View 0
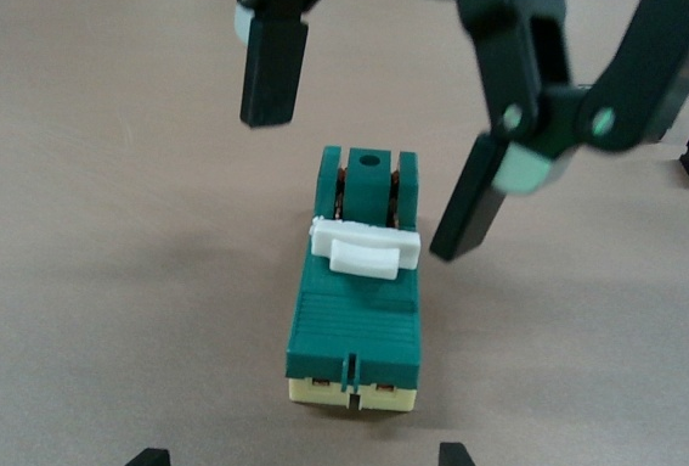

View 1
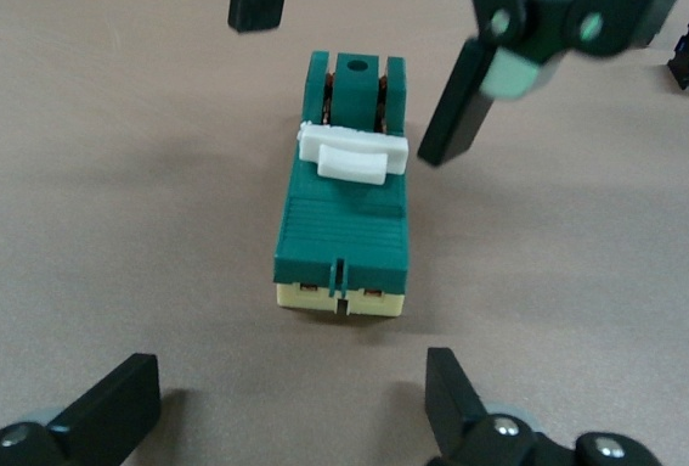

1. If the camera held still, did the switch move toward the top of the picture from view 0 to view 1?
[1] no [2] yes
[2]
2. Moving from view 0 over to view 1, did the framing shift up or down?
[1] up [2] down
[2]
